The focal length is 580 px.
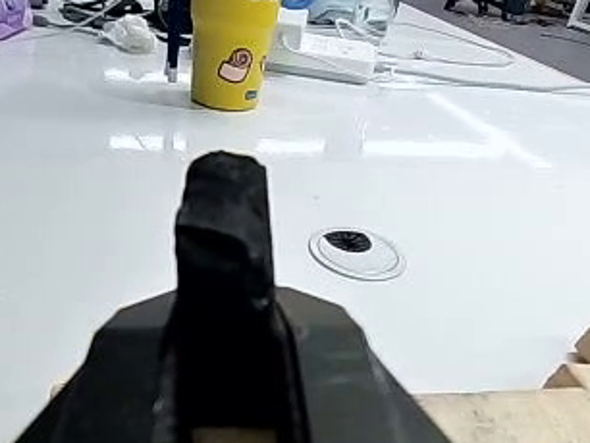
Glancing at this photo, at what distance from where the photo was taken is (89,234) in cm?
32.3

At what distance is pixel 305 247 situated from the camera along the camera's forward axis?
0.350 metres

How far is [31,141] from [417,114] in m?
0.381

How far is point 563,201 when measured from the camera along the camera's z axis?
1.574 feet

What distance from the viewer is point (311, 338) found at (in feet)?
0.248

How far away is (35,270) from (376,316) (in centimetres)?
17.7

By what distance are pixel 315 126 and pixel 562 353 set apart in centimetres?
31.1

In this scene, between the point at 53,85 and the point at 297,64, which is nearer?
the point at 53,85

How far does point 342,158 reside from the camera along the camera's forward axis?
488 millimetres

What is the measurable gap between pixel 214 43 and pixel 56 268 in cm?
31.0

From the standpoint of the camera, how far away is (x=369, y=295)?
1.041 ft

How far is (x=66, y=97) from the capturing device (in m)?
0.520

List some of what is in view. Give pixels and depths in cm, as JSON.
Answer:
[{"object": "round grommet", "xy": [349, 249], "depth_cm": 35.8}]

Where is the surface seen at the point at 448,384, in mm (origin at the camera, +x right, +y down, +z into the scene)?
(68, 73, 266)

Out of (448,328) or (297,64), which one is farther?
(297,64)

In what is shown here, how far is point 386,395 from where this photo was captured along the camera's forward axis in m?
0.069

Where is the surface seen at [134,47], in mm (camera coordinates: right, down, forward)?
(-193, -208, 696)
